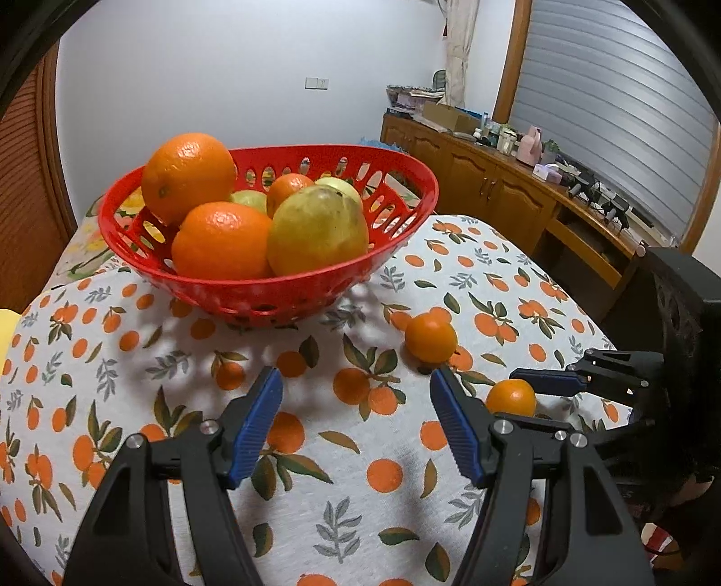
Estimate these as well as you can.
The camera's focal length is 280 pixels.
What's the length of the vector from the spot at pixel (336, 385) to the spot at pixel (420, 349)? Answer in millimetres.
About 61mm
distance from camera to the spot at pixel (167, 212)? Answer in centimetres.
About 15.6cm
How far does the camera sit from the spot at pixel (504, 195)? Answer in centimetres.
About 120.0cm
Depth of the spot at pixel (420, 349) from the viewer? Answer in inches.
About 7.1in
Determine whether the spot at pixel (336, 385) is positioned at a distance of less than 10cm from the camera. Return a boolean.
False
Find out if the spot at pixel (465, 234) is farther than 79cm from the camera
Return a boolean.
False
